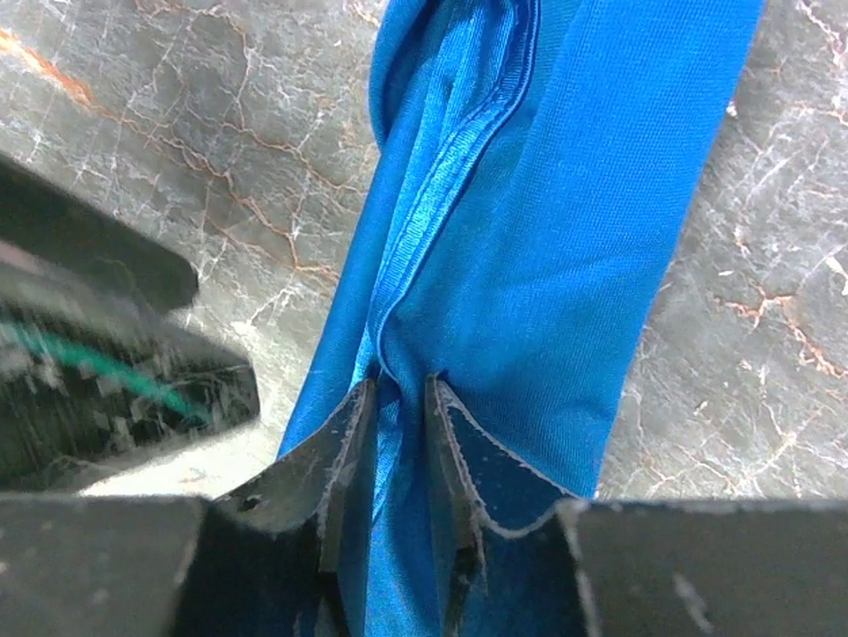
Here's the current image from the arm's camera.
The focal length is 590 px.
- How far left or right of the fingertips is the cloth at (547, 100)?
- The side offset from the fingertips to the cloth at (547, 100) works out to 3.3 cm right.
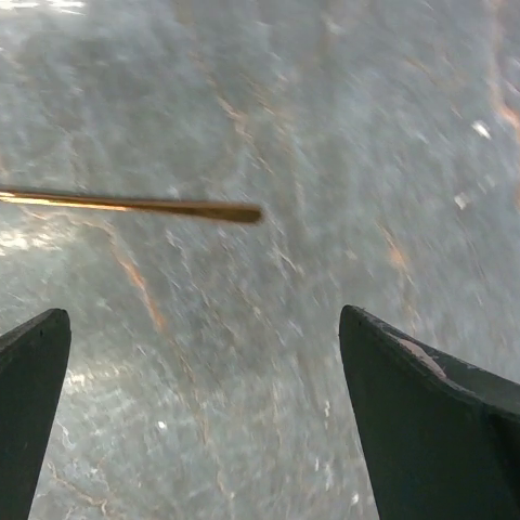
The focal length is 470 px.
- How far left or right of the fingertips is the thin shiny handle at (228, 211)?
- The side offset from the fingertips to the thin shiny handle at (228, 211) works out to 1.4 cm right.
